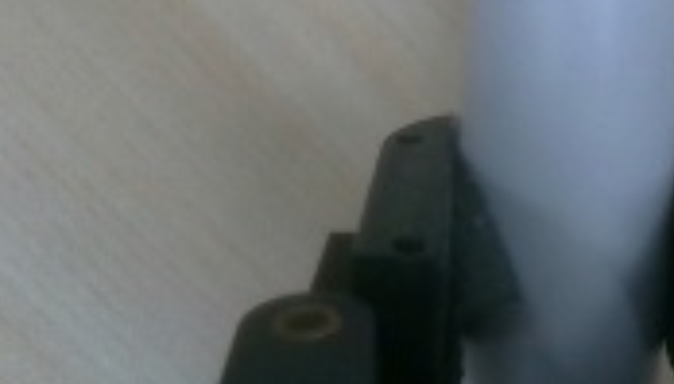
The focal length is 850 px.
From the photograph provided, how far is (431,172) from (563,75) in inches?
0.67

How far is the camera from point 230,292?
142mm

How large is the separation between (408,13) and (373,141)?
0.83 inches

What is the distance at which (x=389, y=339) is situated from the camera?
0.245 feet

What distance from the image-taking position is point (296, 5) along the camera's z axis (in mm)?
134

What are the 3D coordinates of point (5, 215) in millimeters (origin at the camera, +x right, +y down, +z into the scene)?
(-51, 3, 145)

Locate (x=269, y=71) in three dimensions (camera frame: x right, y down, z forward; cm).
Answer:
(-1.0, -1.9, 13.6)

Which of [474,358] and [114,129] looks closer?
[474,358]

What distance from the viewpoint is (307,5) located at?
0.440 feet

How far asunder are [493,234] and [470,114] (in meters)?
0.013

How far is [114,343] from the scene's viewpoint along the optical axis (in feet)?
0.478

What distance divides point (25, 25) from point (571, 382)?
0.101m

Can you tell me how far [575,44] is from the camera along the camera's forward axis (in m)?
0.078

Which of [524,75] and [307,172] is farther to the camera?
[307,172]

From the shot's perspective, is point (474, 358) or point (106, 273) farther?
point (106, 273)

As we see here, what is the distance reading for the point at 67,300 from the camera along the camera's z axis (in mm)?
146

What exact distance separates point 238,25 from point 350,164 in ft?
0.093

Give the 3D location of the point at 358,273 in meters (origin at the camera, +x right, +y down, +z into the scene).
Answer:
(0.002, 0.007, 0.074)

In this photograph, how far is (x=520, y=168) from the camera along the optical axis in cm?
8.3

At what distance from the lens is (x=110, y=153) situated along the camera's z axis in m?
0.141

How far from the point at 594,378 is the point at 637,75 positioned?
32 mm
